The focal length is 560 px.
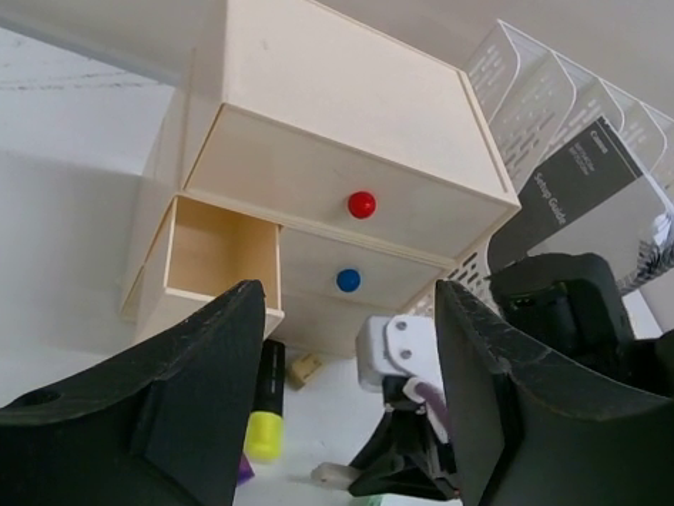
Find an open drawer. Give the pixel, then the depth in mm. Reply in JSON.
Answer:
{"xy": [214, 254], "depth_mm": 428}

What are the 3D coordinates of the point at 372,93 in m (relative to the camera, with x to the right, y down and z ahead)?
(0.026, -0.114, 0.393)

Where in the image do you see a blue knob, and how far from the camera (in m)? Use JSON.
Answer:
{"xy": [346, 281], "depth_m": 0.442}

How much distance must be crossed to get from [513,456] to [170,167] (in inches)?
14.86

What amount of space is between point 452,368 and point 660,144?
65.1 cm

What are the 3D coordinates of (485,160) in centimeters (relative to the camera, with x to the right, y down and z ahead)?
(11.3, -7.0, 41.6)

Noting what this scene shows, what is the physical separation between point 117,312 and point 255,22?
0.256 m

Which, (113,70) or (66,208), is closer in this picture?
(66,208)

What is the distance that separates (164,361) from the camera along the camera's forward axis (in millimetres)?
92

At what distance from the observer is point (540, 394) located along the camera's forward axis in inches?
2.83

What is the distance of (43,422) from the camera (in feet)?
0.189

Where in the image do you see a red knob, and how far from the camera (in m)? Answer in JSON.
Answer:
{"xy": [361, 203], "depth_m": 0.372}

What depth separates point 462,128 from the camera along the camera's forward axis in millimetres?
430

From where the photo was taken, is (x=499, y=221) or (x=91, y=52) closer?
(x=499, y=221)

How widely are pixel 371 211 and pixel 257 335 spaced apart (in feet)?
0.788

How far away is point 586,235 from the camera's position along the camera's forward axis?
22.77 inches

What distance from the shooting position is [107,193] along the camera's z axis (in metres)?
0.530

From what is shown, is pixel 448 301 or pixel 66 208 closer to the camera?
pixel 448 301

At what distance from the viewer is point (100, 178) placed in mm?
536

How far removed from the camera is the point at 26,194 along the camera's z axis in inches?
19.19
